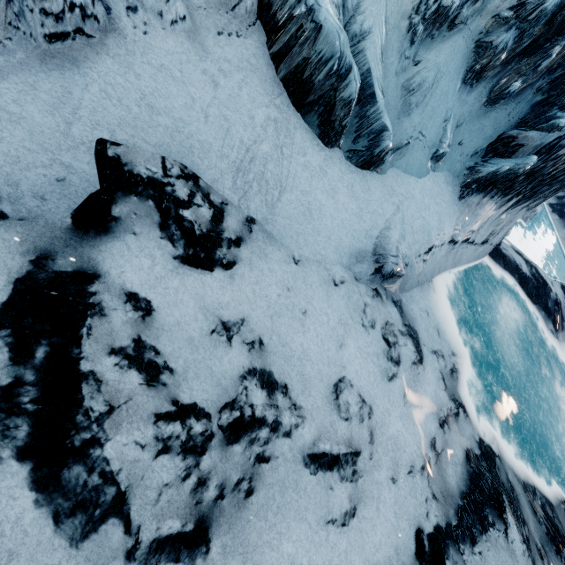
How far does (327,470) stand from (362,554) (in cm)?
164

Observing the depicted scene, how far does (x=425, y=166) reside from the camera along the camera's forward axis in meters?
8.95

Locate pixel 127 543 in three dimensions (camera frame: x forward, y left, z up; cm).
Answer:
(327, 179, -302)

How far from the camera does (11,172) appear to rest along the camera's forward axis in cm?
386

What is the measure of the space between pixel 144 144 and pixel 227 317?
3225mm

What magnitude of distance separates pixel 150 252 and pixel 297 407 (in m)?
3.70

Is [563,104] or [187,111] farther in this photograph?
[563,104]

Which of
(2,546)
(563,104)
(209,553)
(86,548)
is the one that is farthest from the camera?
(563,104)

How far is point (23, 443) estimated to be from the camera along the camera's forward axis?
3.05 metres

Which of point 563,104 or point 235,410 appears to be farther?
point 563,104

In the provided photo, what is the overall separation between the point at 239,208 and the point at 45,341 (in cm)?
379

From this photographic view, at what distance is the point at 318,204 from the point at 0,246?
5702 mm

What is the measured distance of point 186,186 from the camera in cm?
500

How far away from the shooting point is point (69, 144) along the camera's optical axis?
4.19 metres

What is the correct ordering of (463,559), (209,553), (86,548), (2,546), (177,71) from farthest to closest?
(463,559) → (177,71) → (209,553) → (86,548) → (2,546)

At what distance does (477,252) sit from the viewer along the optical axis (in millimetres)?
13211

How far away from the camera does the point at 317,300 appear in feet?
21.1

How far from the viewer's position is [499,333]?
1328 centimetres

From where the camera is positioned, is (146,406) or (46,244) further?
(46,244)

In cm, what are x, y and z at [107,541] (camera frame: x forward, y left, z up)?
(319, 198, -292)

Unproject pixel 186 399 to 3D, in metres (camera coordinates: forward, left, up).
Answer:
(4.04, 1.37, -1.67)

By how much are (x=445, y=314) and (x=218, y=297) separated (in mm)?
9115

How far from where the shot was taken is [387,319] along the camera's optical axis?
762 cm
